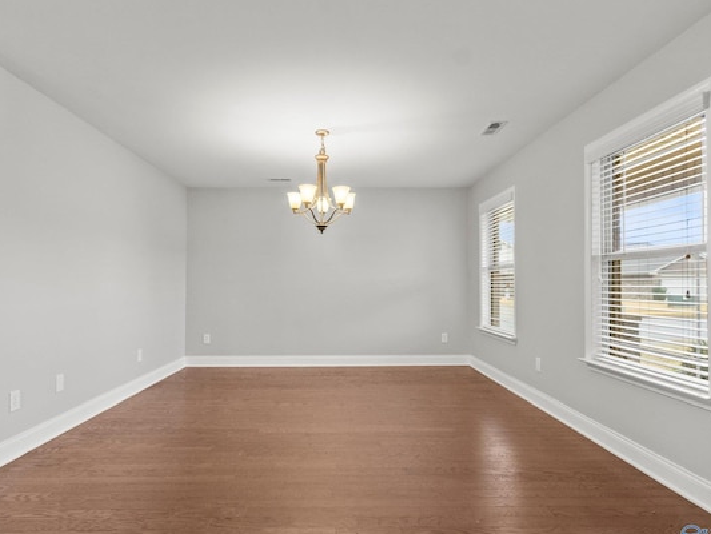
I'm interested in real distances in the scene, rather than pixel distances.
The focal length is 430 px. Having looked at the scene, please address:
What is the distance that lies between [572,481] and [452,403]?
162 cm

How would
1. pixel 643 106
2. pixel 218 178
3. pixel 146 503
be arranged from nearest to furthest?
pixel 146 503 → pixel 643 106 → pixel 218 178

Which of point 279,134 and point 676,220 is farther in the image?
point 279,134

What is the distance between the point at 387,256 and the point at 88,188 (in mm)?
3718

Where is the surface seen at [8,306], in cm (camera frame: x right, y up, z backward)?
(-222, -25, -262)

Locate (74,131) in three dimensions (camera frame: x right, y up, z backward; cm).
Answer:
(-224, 108, -329)

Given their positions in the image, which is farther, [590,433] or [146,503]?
[590,433]

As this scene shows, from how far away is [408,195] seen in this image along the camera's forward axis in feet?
19.9

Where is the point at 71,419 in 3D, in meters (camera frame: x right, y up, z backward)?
(-2.24, -1.20, -3.25)

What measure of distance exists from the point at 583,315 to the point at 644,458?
1034 millimetres

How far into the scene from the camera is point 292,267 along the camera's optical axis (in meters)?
5.92

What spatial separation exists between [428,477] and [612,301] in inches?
70.1

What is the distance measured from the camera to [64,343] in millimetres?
3179

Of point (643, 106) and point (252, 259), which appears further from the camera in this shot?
point (252, 259)

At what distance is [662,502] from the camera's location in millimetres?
2280

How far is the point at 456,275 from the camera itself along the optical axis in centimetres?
606

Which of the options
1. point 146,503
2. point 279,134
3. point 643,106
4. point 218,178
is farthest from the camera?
point 218,178

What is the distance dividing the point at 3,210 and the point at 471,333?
17.3ft

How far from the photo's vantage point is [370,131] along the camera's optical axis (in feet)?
12.3

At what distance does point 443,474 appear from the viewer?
255 centimetres

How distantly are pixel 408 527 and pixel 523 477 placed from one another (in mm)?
910

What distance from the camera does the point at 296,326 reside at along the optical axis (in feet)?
19.4

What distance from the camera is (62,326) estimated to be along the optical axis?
314 centimetres
